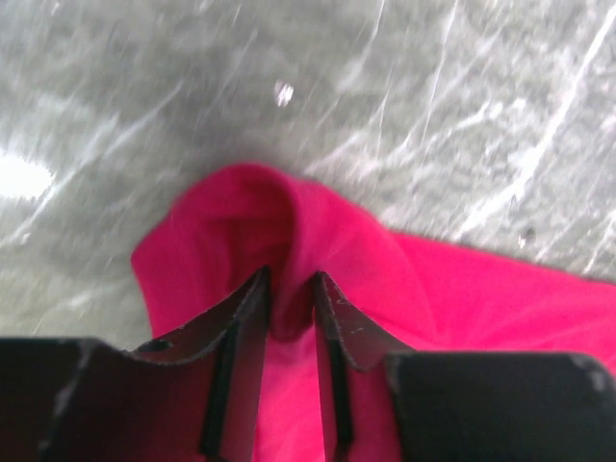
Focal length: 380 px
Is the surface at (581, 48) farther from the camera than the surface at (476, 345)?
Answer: no
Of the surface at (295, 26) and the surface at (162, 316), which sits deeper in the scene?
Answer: surface at (162, 316)
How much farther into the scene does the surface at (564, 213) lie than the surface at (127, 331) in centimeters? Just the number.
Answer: 8.6
